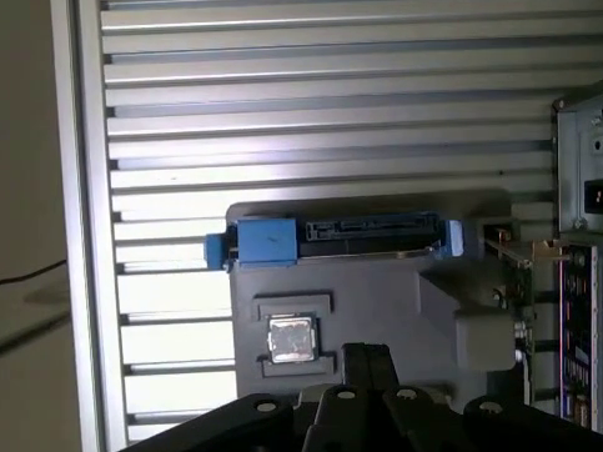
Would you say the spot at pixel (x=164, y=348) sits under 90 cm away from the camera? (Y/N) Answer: Y
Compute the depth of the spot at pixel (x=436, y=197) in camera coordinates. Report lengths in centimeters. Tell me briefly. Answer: Approximately 37.0 cm.
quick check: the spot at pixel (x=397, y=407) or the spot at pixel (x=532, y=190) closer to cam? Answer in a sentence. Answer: That's the spot at pixel (x=397, y=407).
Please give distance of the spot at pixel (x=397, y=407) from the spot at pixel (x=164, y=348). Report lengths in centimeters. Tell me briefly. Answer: approx 31.3 cm
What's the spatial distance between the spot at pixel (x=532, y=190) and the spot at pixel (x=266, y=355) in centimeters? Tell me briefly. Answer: Around 24.0 cm.
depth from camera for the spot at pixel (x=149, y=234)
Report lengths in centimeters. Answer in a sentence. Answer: The camera is 38.4 cm from the spot at pixel (x=149, y=234).
